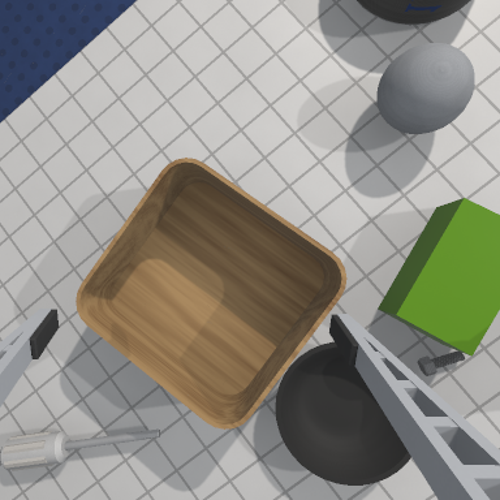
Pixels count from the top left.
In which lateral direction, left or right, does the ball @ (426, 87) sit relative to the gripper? Right, I think.
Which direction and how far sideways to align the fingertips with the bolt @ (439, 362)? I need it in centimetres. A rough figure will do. 14 centimetres to the right, roughly.
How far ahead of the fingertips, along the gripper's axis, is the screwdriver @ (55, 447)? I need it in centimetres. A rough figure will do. About 7 centimetres along the axis.
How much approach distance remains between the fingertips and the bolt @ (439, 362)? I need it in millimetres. About 74 millimetres, forward only.
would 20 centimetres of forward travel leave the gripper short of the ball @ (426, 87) No.
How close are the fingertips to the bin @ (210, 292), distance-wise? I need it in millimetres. About 117 millimetres from the bin @ (210, 292).
